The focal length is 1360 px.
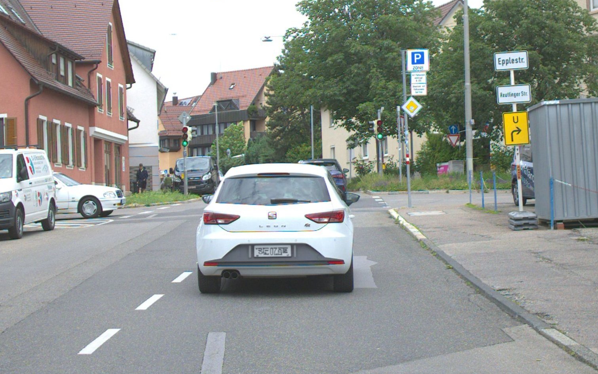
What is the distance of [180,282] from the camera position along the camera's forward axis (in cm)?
1698

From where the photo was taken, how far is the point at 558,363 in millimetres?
10246

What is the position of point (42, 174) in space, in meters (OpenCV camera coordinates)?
(-5.74, -0.28, 30.21)

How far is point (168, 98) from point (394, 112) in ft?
67.9

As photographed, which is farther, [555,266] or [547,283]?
[555,266]

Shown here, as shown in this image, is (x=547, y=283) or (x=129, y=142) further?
(x=129, y=142)

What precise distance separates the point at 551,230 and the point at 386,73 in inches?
1548

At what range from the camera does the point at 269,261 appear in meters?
13.9

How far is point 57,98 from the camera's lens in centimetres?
5047

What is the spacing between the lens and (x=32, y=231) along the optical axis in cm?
2887

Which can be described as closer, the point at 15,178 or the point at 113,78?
the point at 15,178

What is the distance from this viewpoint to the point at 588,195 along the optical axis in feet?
76.6

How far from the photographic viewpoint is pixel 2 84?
159 ft

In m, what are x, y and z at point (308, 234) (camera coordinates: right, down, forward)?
(0.09, 0.48, 14.07)

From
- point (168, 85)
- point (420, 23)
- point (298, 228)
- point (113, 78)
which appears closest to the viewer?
point (298, 228)

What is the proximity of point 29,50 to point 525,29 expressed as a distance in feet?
66.6

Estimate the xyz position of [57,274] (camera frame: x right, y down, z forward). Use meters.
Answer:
(-3.39, 1.21, 18.97)

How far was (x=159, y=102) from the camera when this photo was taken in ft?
254

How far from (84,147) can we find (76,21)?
8235mm

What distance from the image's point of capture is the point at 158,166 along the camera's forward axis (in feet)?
243

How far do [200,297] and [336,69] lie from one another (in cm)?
5042

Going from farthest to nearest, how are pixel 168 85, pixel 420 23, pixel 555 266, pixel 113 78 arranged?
1. pixel 168 85
2. pixel 420 23
3. pixel 113 78
4. pixel 555 266

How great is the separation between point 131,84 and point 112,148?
15.1 ft
